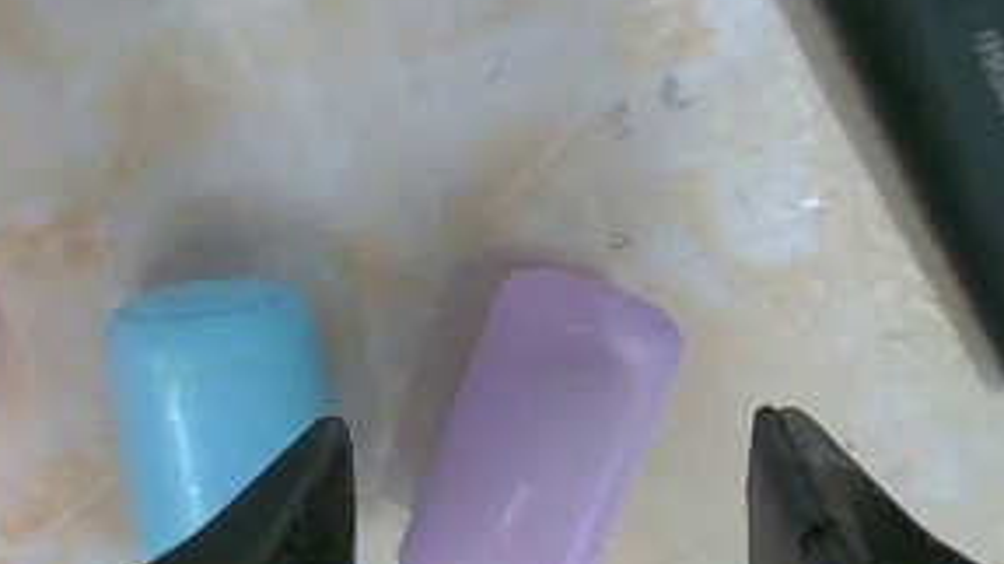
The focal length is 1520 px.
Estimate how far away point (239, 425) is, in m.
0.167
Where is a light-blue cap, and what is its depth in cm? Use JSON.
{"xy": [215, 341], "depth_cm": 16.5}
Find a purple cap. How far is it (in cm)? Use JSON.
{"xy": [575, 359], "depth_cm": 17.3}
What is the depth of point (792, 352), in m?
0.198
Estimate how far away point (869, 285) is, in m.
0.198
